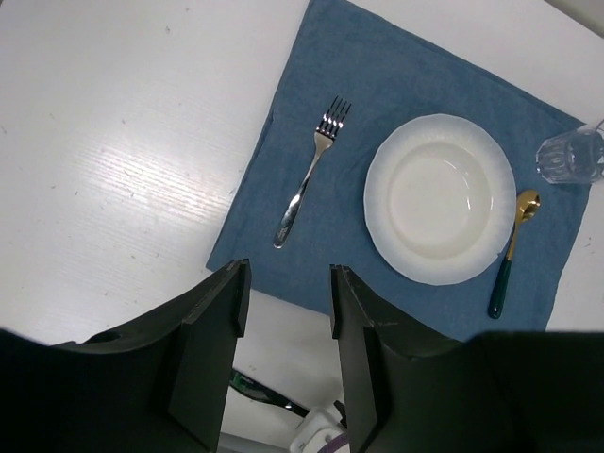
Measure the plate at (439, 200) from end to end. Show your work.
Actual size ≈ 20.6 cm
Endpoints: (440, 114), (440, 284)
Apparent size = 284 - 114 = 170 px
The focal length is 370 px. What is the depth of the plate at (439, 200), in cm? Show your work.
Distance from the camera = focal length × actual size / apparent size = 370 × 20.6 / 170 = 44.8 cm
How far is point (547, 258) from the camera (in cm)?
52.6
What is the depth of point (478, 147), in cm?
46.4
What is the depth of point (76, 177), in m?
0.396
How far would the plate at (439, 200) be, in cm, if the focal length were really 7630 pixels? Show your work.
Distance from the camera = focal length × actual size / apparent size = 7630 × 20.6 / 170 = 924.6 cm
